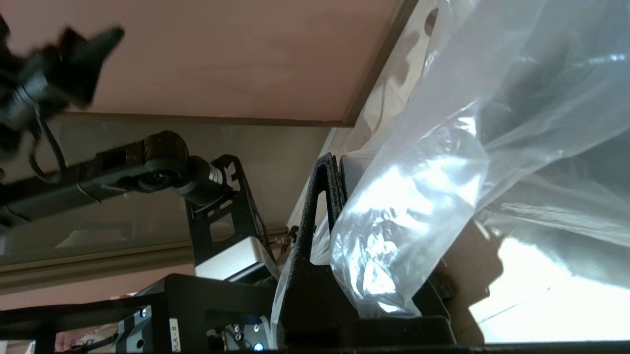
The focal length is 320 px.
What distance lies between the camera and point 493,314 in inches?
23.54

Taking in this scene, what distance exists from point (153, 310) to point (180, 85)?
0.53m

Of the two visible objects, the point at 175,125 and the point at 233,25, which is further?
the point at 175,125

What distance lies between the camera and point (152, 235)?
117.2 cm

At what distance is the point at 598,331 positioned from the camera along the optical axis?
1.503ft

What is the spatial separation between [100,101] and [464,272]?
83.6 cm

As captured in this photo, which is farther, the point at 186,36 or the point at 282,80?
the point at 282,80

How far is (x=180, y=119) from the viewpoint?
74.7cm

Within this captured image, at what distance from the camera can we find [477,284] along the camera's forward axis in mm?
627

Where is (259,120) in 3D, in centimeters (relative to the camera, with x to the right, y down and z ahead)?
(-15.0, -15.0, 84.4)

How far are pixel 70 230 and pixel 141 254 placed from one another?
0.26 m

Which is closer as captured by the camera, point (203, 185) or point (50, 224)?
point (203, 185)

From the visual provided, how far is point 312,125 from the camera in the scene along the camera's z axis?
0.91 meters

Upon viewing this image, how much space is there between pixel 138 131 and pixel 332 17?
517mm

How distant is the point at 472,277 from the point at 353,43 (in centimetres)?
59.0

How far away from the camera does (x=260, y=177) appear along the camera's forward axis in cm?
109.6

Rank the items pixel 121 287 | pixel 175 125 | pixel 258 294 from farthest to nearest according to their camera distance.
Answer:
pixel 121 287 > pixel 175 125 > pixel 258 294

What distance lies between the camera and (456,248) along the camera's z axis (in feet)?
2.19

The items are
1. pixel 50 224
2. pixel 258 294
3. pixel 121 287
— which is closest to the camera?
pixel 258 294

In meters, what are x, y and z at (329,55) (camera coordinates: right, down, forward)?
(0.031, -0.298, 0.781)

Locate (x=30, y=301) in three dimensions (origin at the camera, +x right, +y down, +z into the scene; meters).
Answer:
(-0.945, 0.414, 1.046)

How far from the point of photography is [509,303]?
0.57 meters

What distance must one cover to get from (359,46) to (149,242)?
1016 mm
